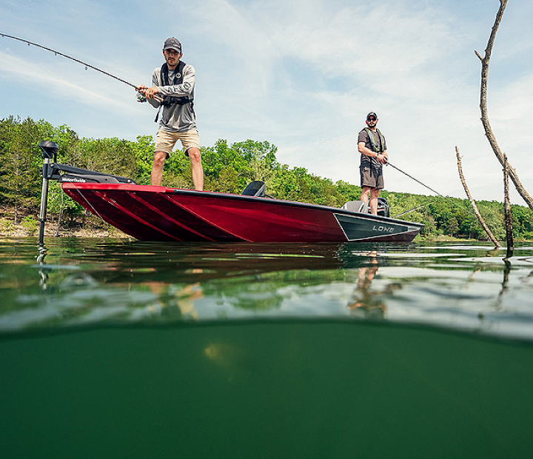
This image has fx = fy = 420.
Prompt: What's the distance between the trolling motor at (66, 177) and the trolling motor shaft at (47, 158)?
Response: 1.4 ft

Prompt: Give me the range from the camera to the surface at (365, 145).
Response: 21.6 ft

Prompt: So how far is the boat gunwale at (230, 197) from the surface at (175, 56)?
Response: 5.9 ft

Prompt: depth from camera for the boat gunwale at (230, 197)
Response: 16.3 ft

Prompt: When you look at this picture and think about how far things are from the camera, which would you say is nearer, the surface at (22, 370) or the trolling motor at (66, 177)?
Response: the surface at (22, 370)

